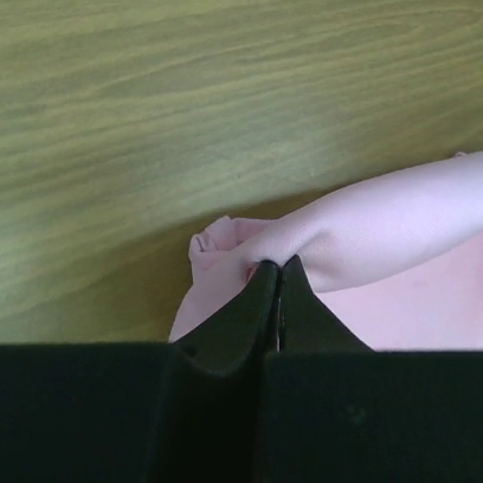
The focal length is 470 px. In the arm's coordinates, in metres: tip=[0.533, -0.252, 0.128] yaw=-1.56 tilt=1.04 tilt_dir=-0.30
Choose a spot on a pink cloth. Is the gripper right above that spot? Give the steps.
Pink cloth: at (407, 229)
Where the gripper would land: (203, 256)
Offset right in the picture ~ 0.047 m
Offset up in the picture ~ 0.011 m
Picture right, in the arm's axes = (cos(yaw), sin(yaw)) = (cos(-1.56), sin(-1.56)) = (0.011, -1.000)
Picture up, in the arm's axes = (-sin(yaw), cos(yaw)) = (1.000, 0.011)
Move = offset right * picture right + offset up * picture up = 0.047 * (0.011, -1.000) + 0.011 * (1.000, 0.011) = (0.012, -0.047) m
New position = tip + move = (0.533, -0.252) + (0.012, -0.047) = (0.545, -0.299) m
Length of the move = sqrt(0.012**2 + (-0.047)**2) = 0.049 m
Lined up (within 0.02 m)? 0.049 >= 0.02, so no
